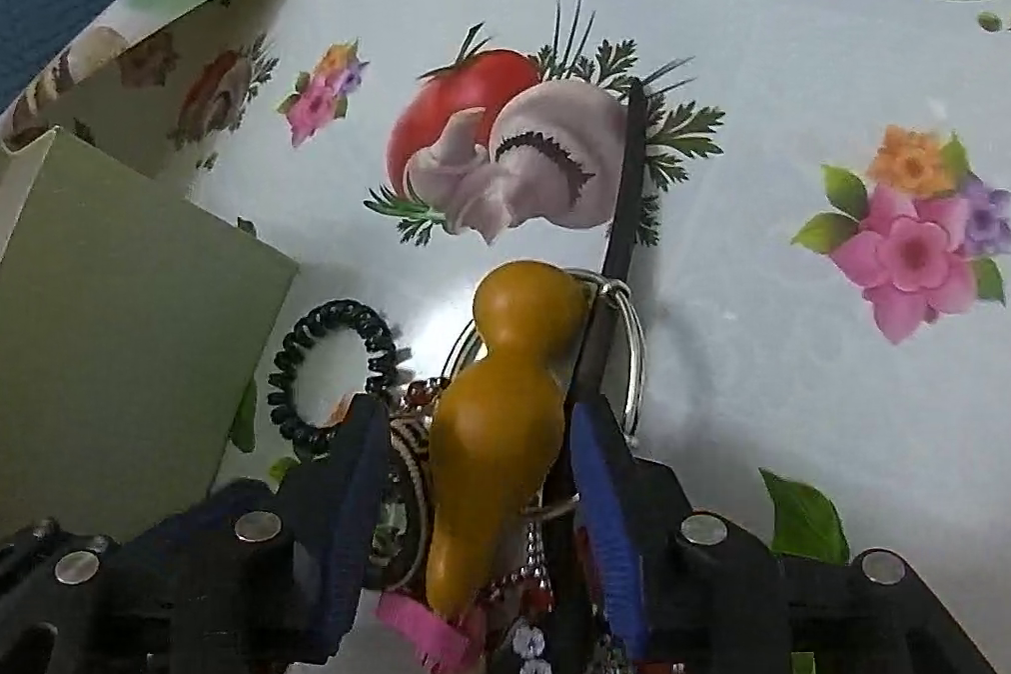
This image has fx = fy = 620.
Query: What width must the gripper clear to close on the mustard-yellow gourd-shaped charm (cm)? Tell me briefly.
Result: Just about 2.8 cm.
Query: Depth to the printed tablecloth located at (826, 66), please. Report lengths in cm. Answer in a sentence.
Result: The depth is 14.8 cm.
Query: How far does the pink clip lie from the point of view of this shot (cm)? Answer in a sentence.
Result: That's 13.4 cm.
